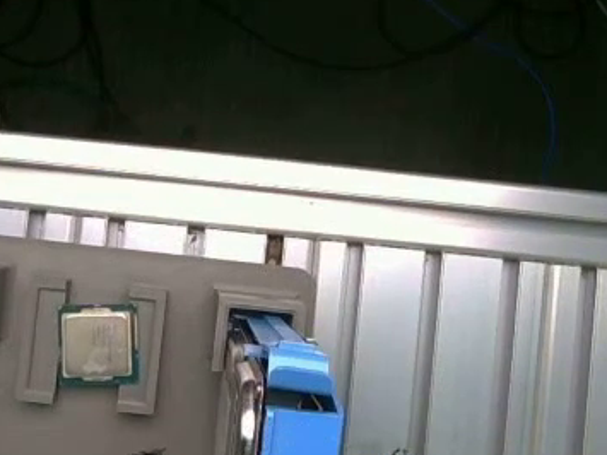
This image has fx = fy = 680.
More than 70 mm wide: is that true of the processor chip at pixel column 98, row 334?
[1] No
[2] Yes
[1] No
